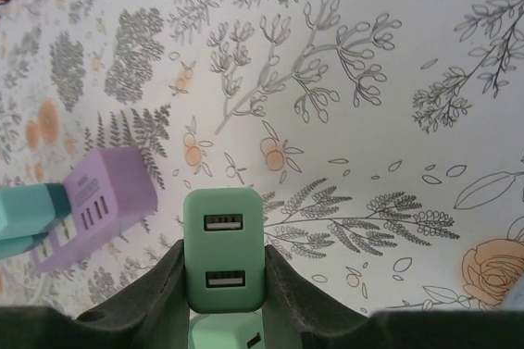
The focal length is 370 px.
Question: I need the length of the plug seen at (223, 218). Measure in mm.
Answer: 39 mm

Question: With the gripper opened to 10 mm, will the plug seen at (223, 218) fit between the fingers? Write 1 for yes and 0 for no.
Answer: 0

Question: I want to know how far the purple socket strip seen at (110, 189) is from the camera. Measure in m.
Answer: 0.23 m

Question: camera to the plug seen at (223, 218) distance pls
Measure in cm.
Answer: 12 cm

